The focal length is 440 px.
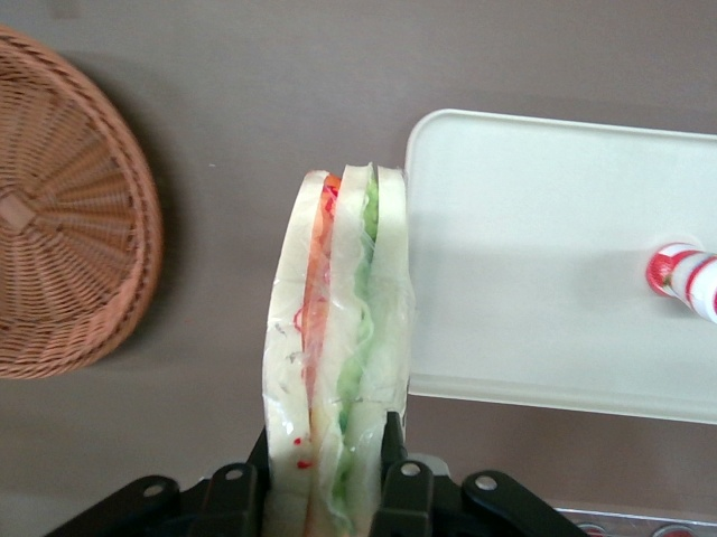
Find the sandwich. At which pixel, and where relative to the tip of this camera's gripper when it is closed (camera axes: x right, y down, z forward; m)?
[335, 368], offset (0.004, -0.023, -0.028)

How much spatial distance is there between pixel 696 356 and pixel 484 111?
309 mm

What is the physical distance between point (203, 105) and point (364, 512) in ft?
1.180

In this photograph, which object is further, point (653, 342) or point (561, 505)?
point (561, 505)

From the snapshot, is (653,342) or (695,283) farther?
(653,342)

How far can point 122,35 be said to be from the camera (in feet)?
1.190

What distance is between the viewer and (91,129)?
36.9 cm

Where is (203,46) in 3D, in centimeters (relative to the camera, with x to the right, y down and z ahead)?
(-13.3, -19.2, 36.3)

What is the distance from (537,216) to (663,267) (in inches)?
4.51

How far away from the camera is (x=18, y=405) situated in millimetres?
461

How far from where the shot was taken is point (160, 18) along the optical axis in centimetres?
35.8

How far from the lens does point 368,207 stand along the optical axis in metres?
0.179

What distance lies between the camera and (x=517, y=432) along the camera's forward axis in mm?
443

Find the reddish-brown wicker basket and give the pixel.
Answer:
(67, 223)

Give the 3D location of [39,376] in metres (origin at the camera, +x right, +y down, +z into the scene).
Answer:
(-0.286, 0.090, 0.384)

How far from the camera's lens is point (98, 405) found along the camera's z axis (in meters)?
0.456

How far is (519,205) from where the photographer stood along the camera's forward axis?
15.03 inches

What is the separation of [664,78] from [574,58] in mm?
76

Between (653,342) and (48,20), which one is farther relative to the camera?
(653,342)
